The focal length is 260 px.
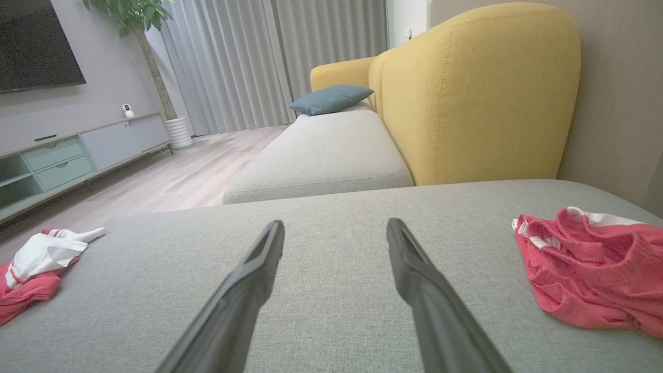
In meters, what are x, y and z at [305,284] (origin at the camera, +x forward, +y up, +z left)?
(0.295, -0.090, 0.031)

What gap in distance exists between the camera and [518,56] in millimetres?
477

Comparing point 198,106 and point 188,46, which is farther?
point 198,106

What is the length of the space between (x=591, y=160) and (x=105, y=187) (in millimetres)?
3079

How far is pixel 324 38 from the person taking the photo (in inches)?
132.47

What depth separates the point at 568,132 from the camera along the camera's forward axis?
21.66 inches

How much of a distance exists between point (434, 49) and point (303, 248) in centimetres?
52.0

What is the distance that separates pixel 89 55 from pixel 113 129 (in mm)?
911

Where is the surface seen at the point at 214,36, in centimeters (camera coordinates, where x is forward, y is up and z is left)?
(340.8, 233.4, 160.2)

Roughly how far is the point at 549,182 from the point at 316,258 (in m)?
0.47

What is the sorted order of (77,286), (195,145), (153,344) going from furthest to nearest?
(195,145) > (77,286) > (153,344)

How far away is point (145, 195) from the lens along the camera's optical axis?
6.171 ft

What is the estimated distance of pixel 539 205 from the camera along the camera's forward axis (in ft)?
1.25

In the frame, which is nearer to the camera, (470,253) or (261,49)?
(470,253)

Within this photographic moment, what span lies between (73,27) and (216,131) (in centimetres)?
195.8

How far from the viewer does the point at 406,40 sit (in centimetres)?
219.9

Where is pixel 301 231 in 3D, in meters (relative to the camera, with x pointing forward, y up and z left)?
(0.393, -0.038, 0.047)

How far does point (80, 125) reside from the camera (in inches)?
90.78

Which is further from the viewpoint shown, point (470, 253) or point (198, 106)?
point (198, 106)

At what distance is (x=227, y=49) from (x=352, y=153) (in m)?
3.68

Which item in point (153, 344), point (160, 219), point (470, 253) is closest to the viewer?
point (153, 344)

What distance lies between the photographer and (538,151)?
556 millimetres

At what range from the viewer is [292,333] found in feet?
0.81
